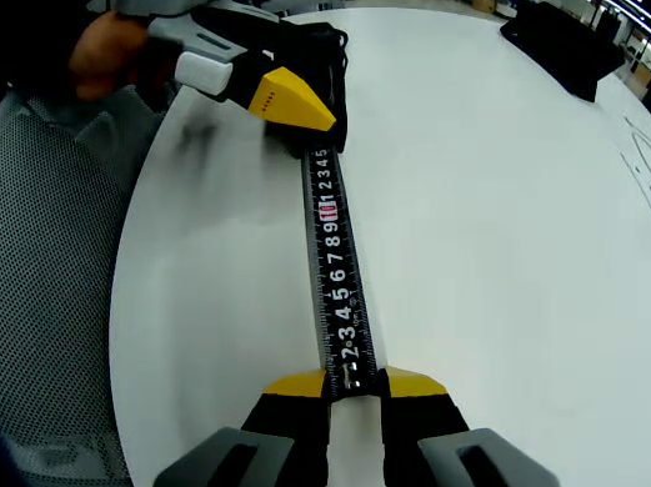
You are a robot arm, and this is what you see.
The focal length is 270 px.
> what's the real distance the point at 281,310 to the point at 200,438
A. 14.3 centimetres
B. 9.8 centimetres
B
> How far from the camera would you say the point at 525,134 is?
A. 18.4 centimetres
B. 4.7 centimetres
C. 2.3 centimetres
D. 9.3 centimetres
A
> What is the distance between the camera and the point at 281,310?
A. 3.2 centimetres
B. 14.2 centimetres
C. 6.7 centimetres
B
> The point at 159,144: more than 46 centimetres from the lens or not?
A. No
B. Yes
A
